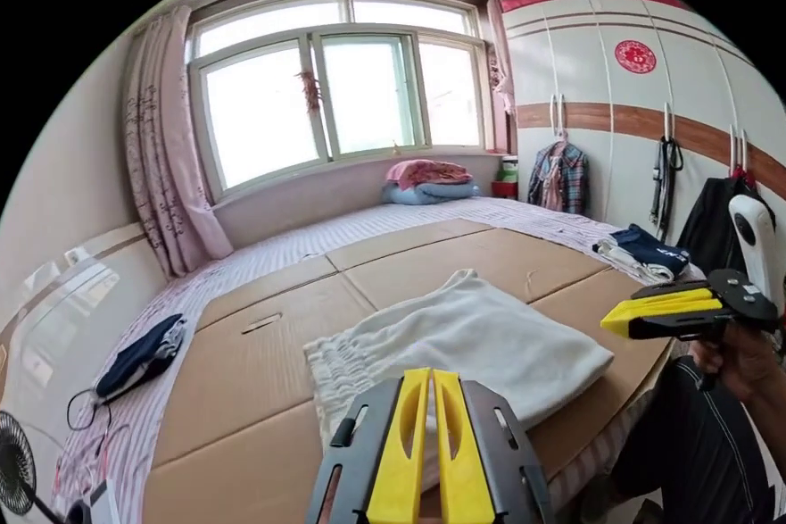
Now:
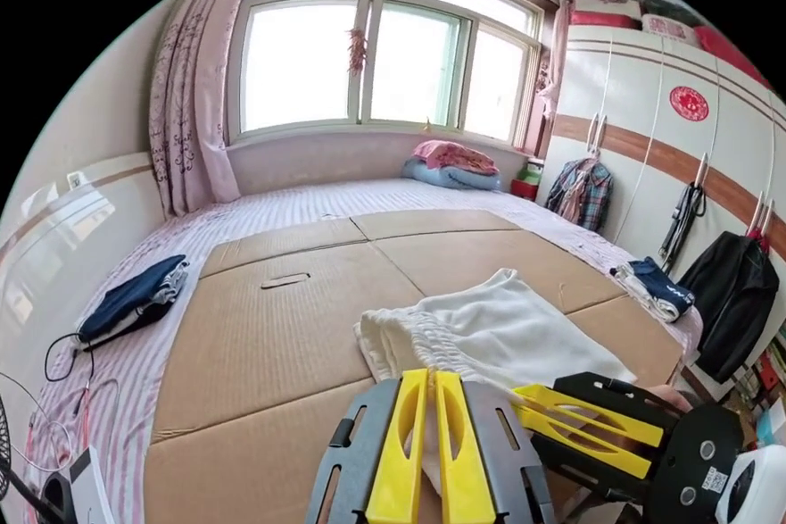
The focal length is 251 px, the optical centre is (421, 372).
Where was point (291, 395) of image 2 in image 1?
[253, 422]
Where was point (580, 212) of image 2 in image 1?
[562, 198]
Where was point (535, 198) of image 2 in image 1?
[517, 195]
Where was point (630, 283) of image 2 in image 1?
[614, 255]
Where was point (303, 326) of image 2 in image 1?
[270, 362]
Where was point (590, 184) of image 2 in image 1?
[565, 167]
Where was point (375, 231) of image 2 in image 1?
[346, 262]
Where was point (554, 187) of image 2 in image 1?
[532, 180]
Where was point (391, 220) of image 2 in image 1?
[362, 248]
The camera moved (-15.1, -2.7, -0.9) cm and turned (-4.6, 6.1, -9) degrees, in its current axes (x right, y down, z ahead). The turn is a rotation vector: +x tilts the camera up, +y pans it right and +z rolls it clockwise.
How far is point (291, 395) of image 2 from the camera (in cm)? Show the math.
Match in image 1: (253, 422)
Lens distortion: too large to triangulate
Estimated depth ≈ 37.8 cm
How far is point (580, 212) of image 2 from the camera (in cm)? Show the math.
Match in image 1: (562, 198)
Lens distortion: too large to triangulate
Estimated depth ≈ 198.9 cm
